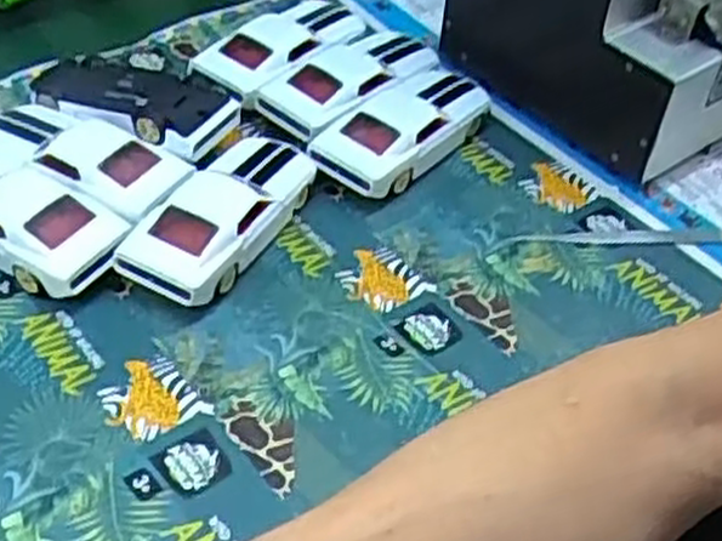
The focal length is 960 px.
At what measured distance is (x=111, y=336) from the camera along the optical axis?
0.480 metres

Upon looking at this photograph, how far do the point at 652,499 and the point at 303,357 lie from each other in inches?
7.19

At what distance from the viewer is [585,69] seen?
58.5 cm

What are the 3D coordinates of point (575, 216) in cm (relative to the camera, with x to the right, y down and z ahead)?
(12.6, -3.2, 56.4)

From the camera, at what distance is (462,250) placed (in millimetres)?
541

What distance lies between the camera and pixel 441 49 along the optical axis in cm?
66.0

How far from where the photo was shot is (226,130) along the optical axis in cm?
55.6

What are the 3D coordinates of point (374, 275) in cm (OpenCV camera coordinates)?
(0.7, 0.3, 52.1)

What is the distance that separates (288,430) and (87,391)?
0.097 metres

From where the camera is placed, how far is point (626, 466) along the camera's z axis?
0.370 metres

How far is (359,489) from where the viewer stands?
36.5 centimetres

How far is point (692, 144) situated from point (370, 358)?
265 mm

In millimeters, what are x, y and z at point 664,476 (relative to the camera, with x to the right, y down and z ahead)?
(117, 80, 371)

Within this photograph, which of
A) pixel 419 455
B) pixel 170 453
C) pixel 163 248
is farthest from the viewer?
pixel 163 248

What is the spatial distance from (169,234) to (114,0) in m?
0.318

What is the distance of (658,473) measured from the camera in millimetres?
371

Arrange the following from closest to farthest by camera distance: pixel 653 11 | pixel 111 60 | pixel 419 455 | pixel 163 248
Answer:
pixel 419 455
pixel 163 248
pixel 653 11
pixel 111 60

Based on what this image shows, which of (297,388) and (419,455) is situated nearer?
(419,455)

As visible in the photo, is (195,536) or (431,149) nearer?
(195,536)

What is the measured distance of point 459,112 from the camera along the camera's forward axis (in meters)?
0.590

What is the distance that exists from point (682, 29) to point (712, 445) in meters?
0.277

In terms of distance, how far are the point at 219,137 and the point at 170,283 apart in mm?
114

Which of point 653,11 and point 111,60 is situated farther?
point 111,60
